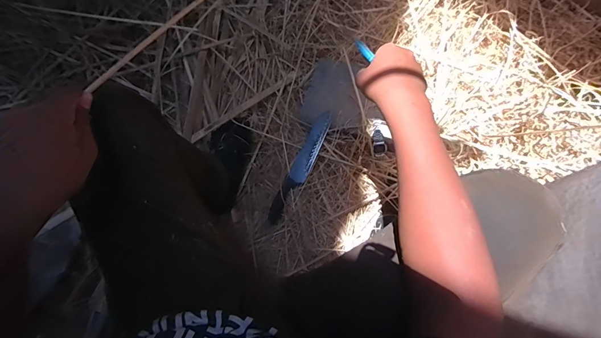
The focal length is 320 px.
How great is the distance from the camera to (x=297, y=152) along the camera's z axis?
2.630 ft

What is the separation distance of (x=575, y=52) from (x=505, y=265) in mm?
813

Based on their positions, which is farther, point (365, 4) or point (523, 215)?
point (365, 4)

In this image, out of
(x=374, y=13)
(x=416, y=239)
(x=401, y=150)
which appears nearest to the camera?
(x=416, y=239)

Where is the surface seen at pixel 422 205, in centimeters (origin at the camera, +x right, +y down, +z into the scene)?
(12.1, 3.6, 32.2)

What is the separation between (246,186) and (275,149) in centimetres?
12.4

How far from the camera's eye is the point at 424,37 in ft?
2.758

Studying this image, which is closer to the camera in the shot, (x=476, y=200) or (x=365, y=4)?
(x=476, y=200)

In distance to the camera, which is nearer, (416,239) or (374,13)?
(416,239)

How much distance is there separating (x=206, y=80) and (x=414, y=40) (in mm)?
569

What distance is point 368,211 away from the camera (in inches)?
32.09

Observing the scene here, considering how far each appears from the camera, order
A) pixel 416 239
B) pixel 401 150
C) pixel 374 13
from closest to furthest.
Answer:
pixel 416 239, pixel 401 150, pixel 374 13

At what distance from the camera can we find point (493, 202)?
1.182ft

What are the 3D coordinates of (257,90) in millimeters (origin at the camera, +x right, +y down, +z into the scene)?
(-123, -224, 930)

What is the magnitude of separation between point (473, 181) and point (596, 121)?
0.547 metres

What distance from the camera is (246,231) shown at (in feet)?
2.686

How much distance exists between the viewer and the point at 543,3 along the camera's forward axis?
83.8 centimetres

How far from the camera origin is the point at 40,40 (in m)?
0.898

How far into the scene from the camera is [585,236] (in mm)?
506

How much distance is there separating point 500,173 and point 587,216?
0.276 meters

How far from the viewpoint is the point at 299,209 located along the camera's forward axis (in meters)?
0.775

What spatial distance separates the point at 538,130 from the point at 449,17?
0.353m

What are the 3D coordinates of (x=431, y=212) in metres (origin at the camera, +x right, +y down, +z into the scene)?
(0.127, 0.042, 0.313)
